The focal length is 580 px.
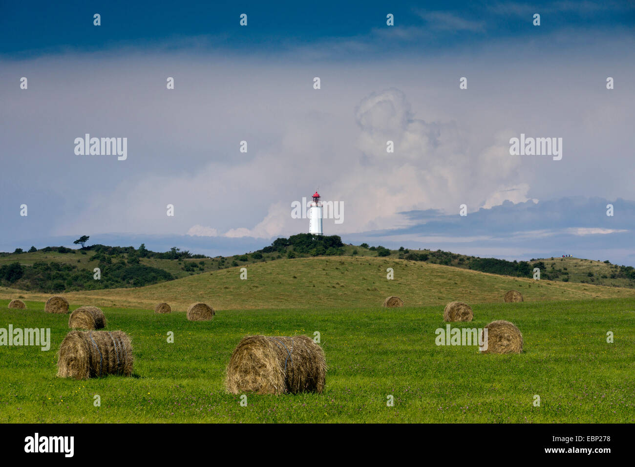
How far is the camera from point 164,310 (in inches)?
2510

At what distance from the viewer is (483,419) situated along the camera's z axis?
14969mm

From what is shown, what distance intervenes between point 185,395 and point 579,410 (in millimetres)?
11296

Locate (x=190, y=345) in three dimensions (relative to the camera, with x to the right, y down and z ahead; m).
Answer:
(-7.40, 6.51, 33.97)

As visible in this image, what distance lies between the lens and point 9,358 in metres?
26.3

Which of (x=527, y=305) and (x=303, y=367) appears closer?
(x=303, y=367)

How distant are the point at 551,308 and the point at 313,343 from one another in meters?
46.9

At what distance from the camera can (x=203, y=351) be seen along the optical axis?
30.9 metres

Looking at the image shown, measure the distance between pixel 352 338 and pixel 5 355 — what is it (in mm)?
20677

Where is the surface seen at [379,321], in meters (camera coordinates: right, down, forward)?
(5.33, 7.56, 50.22)

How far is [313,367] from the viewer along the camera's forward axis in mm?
18141

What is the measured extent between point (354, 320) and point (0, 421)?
38237mm

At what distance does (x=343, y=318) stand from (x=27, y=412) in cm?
3901

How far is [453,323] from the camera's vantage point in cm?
4625

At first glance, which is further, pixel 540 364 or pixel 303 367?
pixel 540 364

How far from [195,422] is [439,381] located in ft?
35.5

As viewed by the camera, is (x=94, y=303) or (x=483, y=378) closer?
(x=483, y=378)

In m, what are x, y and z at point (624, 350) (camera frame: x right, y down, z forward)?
(16.48, 6.24, 31.20)

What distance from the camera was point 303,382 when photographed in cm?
1795

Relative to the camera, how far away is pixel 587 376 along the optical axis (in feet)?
75.2
